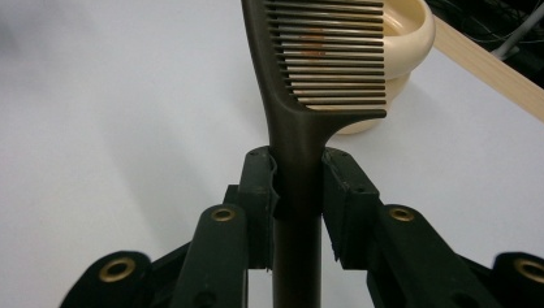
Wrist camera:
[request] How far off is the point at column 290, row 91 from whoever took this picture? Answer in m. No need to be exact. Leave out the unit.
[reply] 0.09
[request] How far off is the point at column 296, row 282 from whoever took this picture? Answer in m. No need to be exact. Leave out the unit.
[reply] 0.10
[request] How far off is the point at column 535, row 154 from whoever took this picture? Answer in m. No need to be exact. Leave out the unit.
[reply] 0.26
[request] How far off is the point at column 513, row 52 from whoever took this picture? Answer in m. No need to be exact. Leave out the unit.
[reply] 1.35
